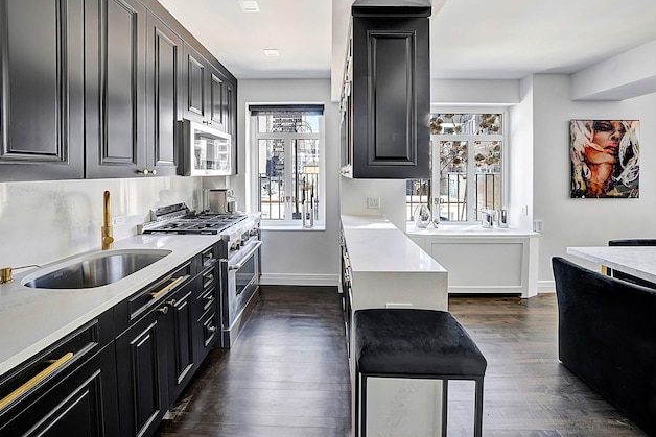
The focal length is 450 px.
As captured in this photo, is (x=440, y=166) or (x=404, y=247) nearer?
(x=404, y=247)

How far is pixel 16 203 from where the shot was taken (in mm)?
2110

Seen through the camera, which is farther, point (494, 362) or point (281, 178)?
point (281, 178)

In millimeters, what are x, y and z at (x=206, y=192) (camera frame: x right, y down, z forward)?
(-1346, -289, 4958)

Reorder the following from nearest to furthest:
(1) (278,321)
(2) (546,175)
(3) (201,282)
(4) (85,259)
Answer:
(4) (85,259), (3) (201,282), (1) (278,321), (2) (546,175)

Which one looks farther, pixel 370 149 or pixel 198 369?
pixel 198 369

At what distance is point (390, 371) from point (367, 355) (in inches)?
4.4

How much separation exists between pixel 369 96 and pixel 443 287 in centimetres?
111

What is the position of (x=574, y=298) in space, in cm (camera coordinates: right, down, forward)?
(161, 53, 294)

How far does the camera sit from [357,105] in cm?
250

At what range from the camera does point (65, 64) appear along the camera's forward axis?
72.4 inches

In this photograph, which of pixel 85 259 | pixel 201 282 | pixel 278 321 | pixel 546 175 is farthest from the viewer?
pixel 546 175

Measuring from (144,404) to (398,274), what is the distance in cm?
130

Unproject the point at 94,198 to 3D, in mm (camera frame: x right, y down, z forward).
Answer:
(-1438, -122, 2758)

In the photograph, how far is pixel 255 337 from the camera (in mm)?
3710

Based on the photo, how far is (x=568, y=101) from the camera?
4.99 meters

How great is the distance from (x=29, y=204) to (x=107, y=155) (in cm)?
45

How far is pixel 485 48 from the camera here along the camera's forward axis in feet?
13.2

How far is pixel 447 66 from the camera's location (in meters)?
4.62

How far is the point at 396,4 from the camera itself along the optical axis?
2393mm

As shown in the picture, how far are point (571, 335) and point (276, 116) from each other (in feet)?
13.0

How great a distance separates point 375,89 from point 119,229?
1960mm

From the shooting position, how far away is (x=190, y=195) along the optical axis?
454cm
